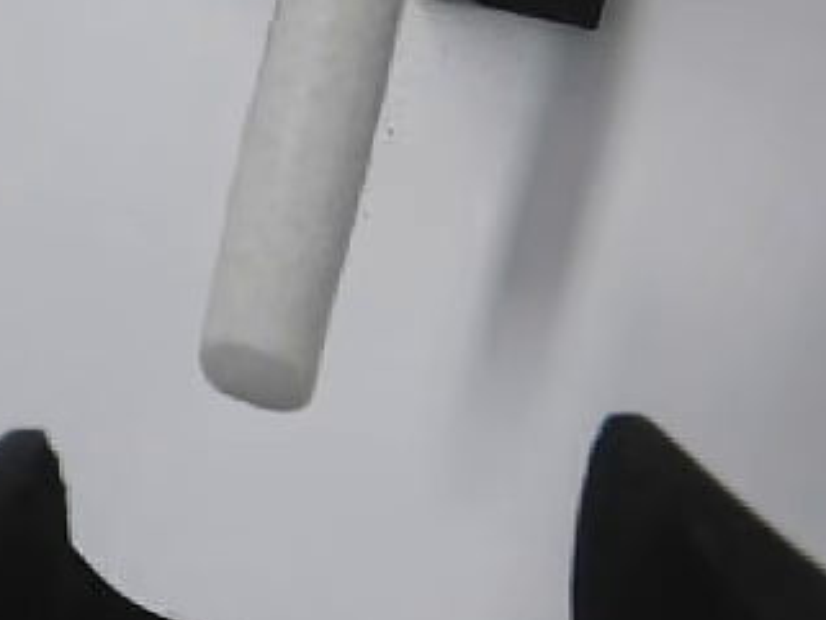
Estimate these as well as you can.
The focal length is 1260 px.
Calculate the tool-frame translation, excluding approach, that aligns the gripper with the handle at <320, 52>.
1 millimeter right and 26 millimeters up
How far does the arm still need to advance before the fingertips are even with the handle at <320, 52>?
around 75 millimeters
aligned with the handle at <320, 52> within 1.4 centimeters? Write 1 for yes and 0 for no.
0
